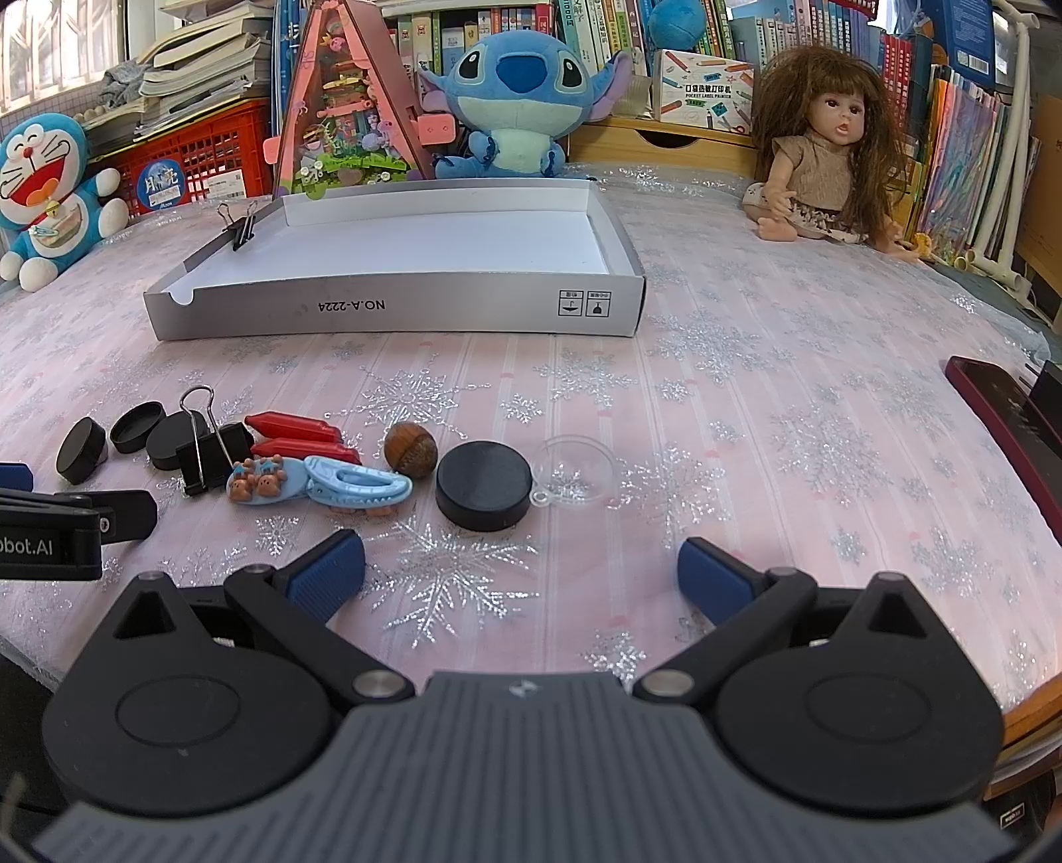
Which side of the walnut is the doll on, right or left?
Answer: right
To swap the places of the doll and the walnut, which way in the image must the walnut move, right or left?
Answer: right
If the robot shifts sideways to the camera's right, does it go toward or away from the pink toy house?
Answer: away from
